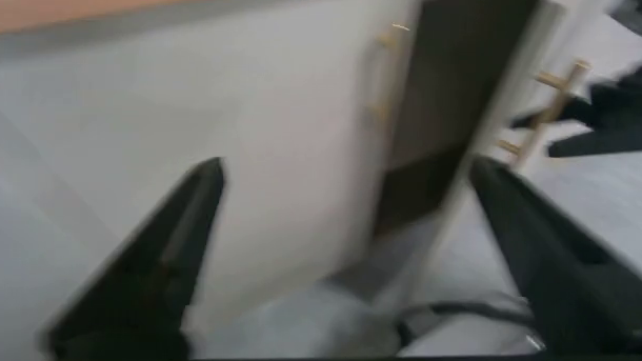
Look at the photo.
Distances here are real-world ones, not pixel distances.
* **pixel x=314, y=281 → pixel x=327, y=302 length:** 6 centimeters
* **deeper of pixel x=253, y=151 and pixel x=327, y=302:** pixel x=327, y=302
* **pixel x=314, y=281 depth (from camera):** 92 centimeters
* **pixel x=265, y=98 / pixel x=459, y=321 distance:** 53 centimeters
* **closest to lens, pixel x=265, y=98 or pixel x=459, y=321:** pixel x=265, y=98
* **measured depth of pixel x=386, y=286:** 94 centimeters
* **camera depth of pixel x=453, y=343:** 60 centimeters
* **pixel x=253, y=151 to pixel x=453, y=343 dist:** 48 centimeters
